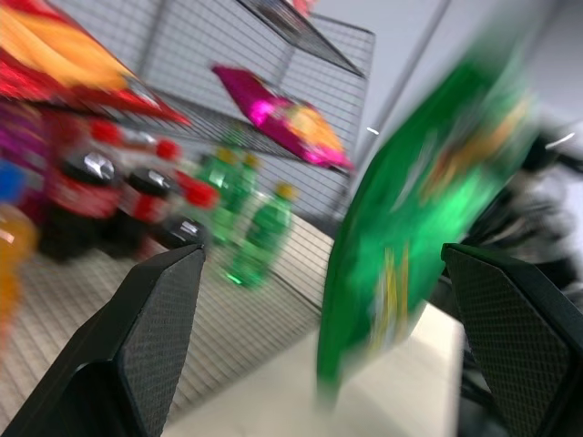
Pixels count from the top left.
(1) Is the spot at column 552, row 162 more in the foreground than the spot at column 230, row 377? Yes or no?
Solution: Yes.
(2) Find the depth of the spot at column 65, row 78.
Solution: 16.0 cm.
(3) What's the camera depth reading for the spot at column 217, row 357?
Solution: 36.4 cm.
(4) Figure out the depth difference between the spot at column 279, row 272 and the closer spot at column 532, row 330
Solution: 53.4 cm.
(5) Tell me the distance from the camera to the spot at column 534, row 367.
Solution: 6.6 cm.
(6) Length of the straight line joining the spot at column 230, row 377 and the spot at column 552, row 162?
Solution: 33.9 cm.
